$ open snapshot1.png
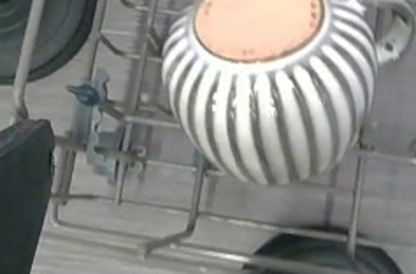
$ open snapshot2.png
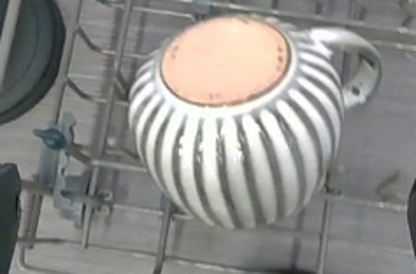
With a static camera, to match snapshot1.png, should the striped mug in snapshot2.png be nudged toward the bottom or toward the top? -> toward the top
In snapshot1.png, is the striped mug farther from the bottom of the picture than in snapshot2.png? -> yes
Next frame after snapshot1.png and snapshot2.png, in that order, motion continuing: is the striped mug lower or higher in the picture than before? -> lower
